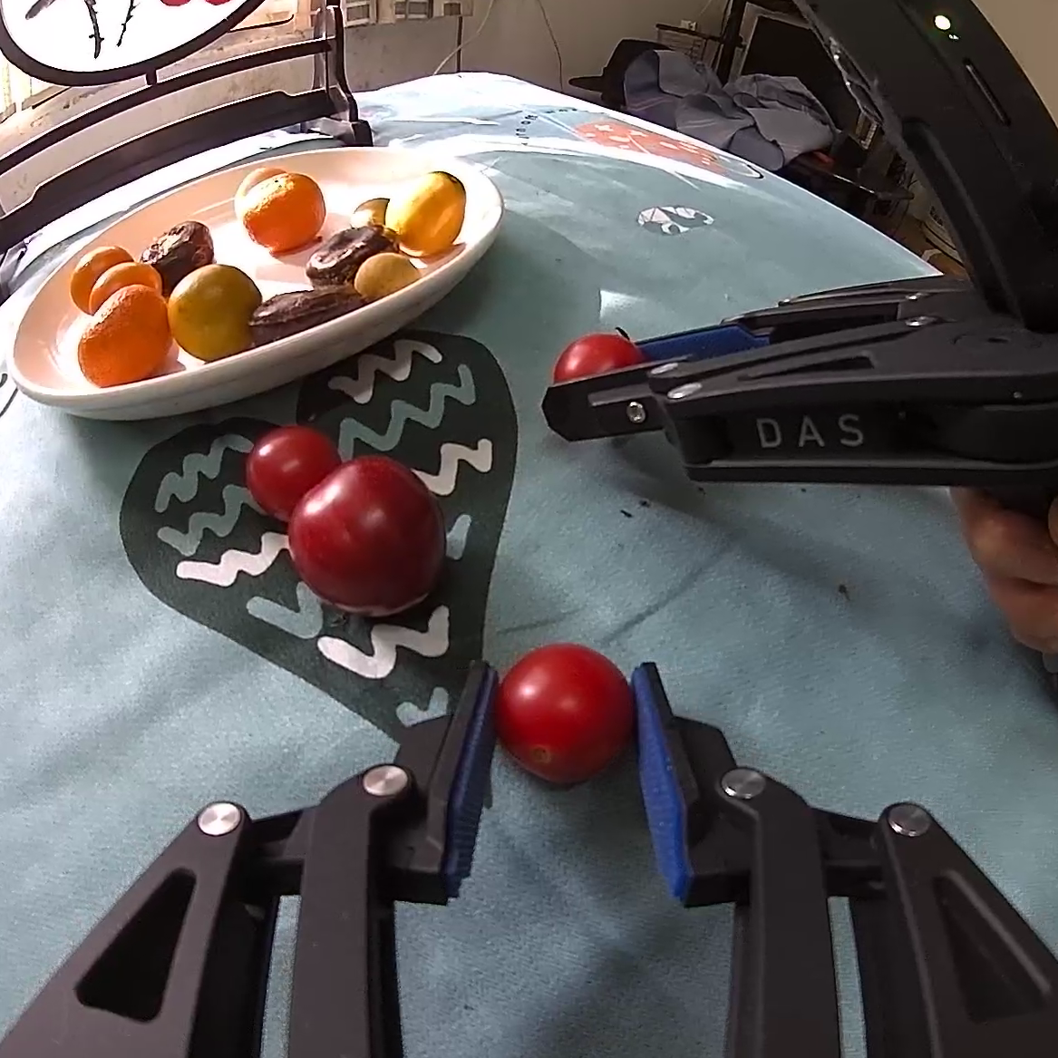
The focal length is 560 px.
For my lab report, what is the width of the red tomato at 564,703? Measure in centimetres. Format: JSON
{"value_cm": 3}

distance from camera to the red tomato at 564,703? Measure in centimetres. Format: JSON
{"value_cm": 11}

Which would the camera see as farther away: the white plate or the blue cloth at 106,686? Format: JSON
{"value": "white plate"}

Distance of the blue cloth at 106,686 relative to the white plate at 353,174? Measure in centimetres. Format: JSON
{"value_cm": 32}

